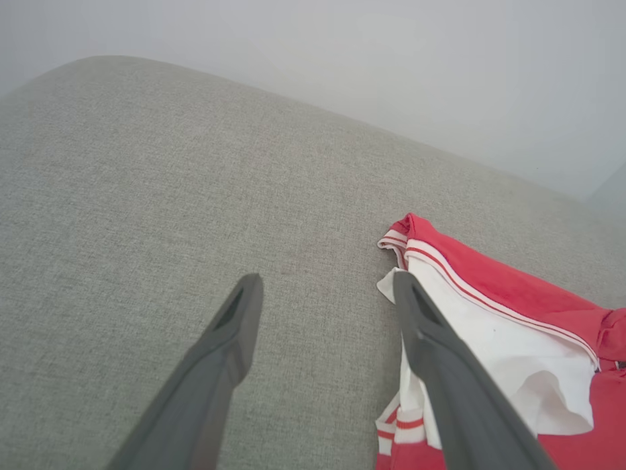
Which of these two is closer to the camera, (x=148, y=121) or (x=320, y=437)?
(x=320, y=437)

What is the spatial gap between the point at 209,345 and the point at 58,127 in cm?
31.0

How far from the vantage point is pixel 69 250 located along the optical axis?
212mm

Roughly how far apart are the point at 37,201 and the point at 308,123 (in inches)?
9.65

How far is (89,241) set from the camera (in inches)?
8.63

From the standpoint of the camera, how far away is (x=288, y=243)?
0.811ft

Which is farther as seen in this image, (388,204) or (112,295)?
(388,204)

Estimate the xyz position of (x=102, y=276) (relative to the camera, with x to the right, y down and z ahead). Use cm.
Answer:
(-12.8, 2.5, 20.6)

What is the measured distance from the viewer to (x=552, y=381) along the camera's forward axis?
0.594 ft

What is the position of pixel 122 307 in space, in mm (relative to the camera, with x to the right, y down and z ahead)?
(-111, 42, 198)

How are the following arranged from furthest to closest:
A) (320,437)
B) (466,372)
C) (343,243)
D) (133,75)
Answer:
(133,75), (343,243), (320,437), (466,372)

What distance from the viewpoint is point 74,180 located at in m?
0.25

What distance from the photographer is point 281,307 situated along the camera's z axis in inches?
8.55

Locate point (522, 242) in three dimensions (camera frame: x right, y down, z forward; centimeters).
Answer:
(19.8, 0.7, 30.0)

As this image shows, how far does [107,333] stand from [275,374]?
3.78 inches

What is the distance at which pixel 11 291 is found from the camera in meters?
0.19

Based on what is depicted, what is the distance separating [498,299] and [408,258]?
7.7 centimetres

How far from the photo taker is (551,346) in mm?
209

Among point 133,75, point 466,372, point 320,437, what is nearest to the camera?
point 466,372

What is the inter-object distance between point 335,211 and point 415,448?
174 millimetres

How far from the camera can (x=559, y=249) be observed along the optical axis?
30.6 centimetres

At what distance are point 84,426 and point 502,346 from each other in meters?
0.24

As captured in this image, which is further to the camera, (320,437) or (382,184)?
(382,184)
